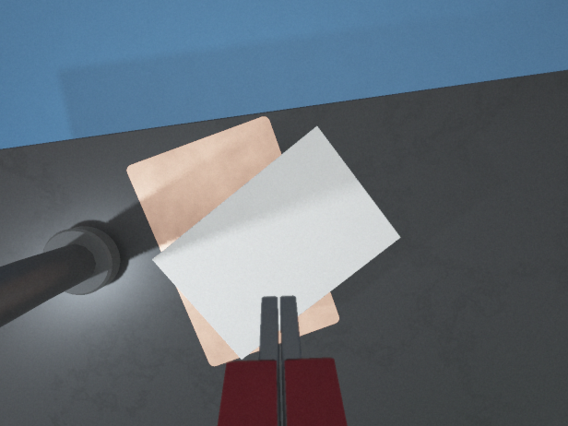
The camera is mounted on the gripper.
The spot at 258,21 or the box @ 278,241, which one's closer? Answer in JSON.

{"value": "box @ 278,241"}

Please determine how far apart the box @ 278,241 and the spot at 162,386 are. Answer in m. Answer in JSON.

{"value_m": 0.306}

Estimate the distance that separates the spot at 293,227 and the spot at 555,341. Answer in m. Answer in JSON.

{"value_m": 0.458}

Estimate the extra distance from the camera to the spot at 116,9 compared with the spot at 555,341. Answer in m. Answer in JSON.

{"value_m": 0.471}

Depth of the spot at 162,386 from the viewer? Answer in m. Answer in JSON.

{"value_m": 0.371}

Could you estimate how far the spot at 293,227 is from the camera? Answer in m. Answer in JSON.

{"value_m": 0.259}

Which one is more in the foreground, the spot at 221,271 or the spot at 102,375? Answer in JSON.

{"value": "spot at 221,271"}

